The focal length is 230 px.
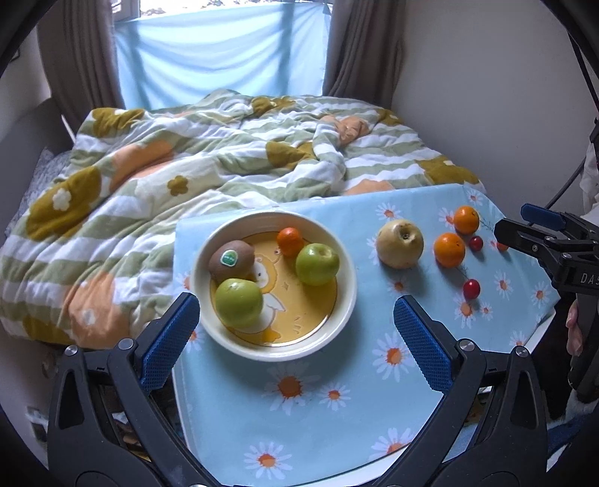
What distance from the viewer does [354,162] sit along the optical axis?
80.7cm

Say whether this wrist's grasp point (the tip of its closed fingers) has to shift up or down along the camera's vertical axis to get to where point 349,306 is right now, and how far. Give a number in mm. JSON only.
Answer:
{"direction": "down", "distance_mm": 52}

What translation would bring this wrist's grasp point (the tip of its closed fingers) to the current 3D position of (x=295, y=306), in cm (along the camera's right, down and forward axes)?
(-0.3, 5.8, 13.8)

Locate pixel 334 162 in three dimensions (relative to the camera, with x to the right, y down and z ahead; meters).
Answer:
(0.106, -0.194, 0.651)

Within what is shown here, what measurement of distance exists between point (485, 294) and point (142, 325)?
70.4cm

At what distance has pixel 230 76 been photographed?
1141 millimetres

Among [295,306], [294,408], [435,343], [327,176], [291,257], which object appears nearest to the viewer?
[435,343]

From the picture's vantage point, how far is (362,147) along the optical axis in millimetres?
869

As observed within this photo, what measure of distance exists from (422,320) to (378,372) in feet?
0.653

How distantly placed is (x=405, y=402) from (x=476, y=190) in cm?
53.0

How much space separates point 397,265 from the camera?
297 millimetres

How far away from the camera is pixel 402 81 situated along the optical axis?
3.593ft

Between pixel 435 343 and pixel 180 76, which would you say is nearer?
pixel 435 343

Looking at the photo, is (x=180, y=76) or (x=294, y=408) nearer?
(x=294, y=408)

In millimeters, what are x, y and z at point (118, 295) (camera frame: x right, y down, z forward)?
(-429, 158, 411)

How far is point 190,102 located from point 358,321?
148.0 centimetres

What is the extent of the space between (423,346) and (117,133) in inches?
40.15

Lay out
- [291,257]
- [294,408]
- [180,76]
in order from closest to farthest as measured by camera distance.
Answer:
1. [294,408]
2. [291,257]
3. [180,76]

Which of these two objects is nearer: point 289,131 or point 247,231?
point 247,231

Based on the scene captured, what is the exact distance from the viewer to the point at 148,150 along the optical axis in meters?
0.624

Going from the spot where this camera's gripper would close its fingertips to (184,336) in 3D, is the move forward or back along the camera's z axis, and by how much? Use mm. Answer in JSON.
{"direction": "back", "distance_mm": 43}

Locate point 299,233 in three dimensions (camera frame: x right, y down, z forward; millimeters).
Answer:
(3, 6, 325)

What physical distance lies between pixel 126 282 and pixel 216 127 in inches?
25.08

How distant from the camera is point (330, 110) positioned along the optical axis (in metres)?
1.049

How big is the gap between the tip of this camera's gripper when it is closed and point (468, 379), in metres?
0.101

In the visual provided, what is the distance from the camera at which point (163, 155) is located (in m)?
0.680

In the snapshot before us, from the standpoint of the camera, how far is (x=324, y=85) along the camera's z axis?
1294 mm
